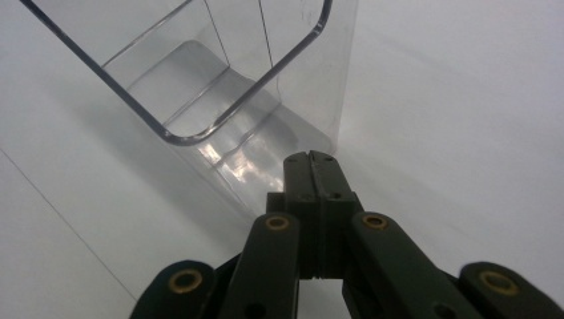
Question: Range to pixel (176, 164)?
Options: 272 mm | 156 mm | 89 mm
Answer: 156 mm

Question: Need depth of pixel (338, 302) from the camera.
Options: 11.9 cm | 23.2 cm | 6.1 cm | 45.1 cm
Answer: 11.9 cm

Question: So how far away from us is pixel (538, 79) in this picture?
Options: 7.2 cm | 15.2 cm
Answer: 15.2 cm

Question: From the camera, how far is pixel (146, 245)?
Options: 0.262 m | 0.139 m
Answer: 0.139 m

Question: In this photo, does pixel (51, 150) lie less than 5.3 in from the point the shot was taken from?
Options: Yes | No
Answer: No

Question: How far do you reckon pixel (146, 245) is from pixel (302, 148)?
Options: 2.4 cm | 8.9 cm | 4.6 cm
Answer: 8.9 cm

